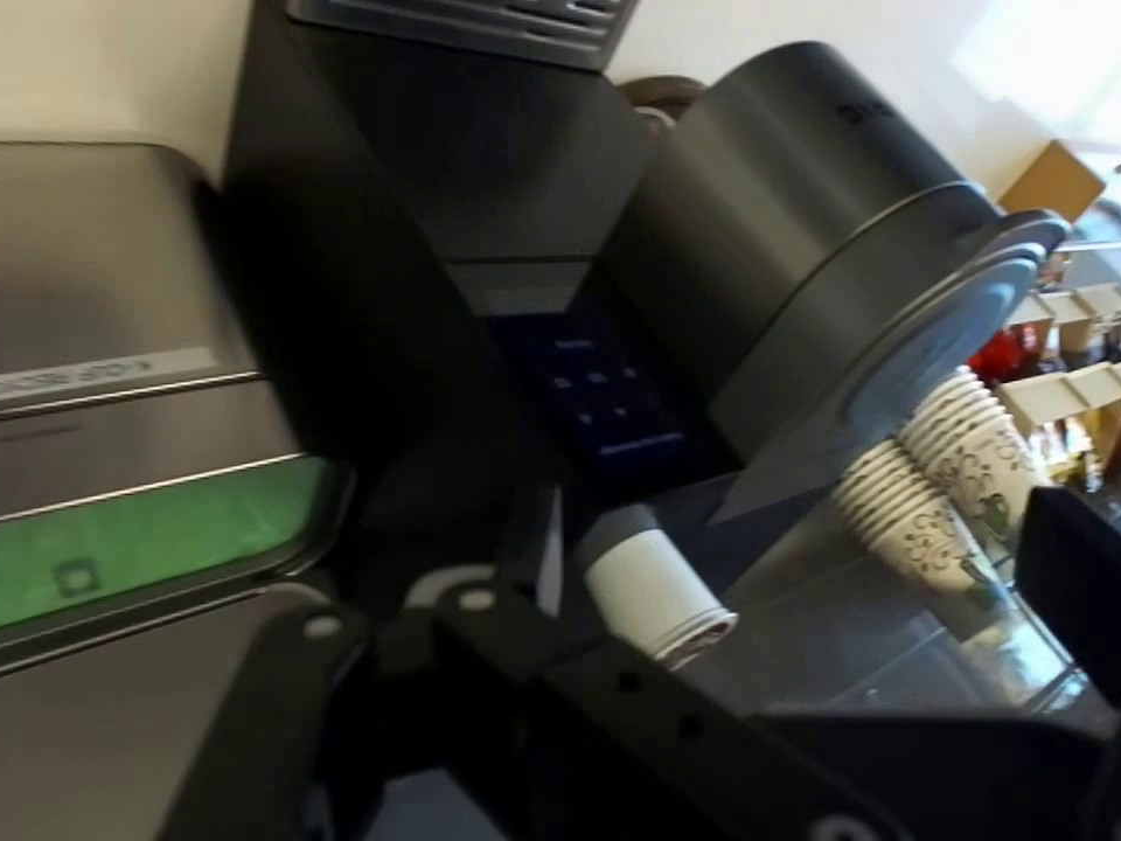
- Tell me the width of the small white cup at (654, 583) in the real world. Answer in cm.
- About 4.0cm
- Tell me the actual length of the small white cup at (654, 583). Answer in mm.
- About 62mm
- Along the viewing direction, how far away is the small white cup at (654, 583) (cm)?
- About 32.2cm
